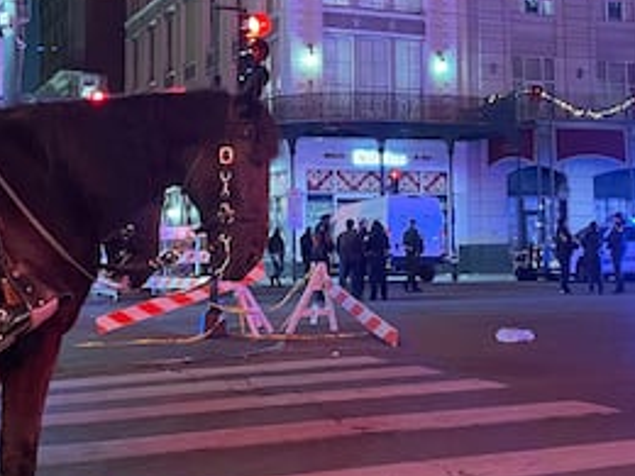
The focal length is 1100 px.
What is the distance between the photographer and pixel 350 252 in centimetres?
2504

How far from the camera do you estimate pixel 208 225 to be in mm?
4925

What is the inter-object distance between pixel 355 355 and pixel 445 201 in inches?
1182

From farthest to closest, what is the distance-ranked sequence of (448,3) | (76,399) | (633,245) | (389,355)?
(448,3) > (633,245) > (389,355) > (76,399)

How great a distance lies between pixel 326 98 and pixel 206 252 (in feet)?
118

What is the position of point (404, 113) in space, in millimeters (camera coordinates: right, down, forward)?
(3306, -4732, 41443)

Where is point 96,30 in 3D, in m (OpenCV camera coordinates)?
(-14.34, -13.57, 72.86)

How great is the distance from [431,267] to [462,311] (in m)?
14.0

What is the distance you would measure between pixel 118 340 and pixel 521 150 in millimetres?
28983

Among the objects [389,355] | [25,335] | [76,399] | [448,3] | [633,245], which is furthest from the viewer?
[448,3]

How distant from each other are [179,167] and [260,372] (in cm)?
704

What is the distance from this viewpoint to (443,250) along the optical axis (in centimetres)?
3831

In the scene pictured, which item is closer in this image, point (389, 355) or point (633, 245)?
point (389, 355)

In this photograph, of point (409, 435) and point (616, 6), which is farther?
point (616, 6)

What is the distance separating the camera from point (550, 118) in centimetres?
4319

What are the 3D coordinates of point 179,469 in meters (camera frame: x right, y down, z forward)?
(-0.84, 1.42, 6.85)

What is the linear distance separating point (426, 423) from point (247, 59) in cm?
312

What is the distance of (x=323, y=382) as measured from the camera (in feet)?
35.4

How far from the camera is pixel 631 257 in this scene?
3279 centimetres

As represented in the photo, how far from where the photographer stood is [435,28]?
4311 centimetres

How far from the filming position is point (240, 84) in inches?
204

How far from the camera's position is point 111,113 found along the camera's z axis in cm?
496
